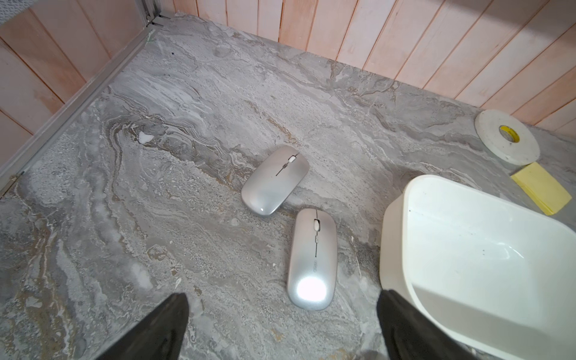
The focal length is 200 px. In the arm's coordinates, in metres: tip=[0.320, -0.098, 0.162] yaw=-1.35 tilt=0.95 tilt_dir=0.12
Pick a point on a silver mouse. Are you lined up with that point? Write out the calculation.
Silver mouse: at (310, 286)
Spot straight below the gripper: (263, 296)
Error right in the image ≈ 0.049 m
Error up in the image ≈ 0.008 m
Image right, in the arm's axes = (cos(yaw), sin(yaw)) = (cos(-1.35), sin(-1.35)) = (0.219, -0.976)
Image up, in the arm's axes = (-sin(yaw), cos(yaw)) = (0.976, 0.219)
Move = error right × image right + error up × image up = 0.049 × (0.219, -0.976) + 0.008 × (0.976, 0.219) = (0.019, -0.046) m
Goal = tip + move = (0.320, -0.098) + (0.019, -0.046) = (0.339, -0.144) m
Length of the move = √(0.019² + (-0.046)²) = 0.050 m
Lined up (within 0.02 m)? 0.050 ≥ 0.02, so no
